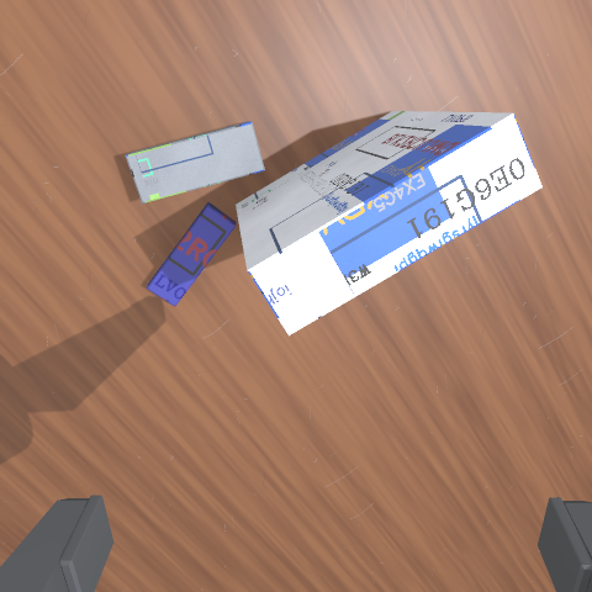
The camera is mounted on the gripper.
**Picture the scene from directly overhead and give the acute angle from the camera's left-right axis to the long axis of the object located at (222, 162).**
14°

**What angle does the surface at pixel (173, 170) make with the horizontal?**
0°

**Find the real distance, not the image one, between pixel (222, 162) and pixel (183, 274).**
69 millimetres

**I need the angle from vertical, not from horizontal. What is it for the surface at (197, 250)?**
90°

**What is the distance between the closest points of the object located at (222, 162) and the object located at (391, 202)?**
11 millimetres

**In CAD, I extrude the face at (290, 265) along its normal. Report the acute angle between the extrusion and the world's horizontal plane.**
90°

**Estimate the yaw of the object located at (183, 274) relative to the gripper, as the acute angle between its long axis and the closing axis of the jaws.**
51°

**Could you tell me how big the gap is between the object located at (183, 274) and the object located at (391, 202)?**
5 millimetres

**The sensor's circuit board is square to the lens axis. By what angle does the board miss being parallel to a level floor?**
20°

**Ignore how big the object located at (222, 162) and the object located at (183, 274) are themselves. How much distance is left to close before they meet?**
11 millimetres

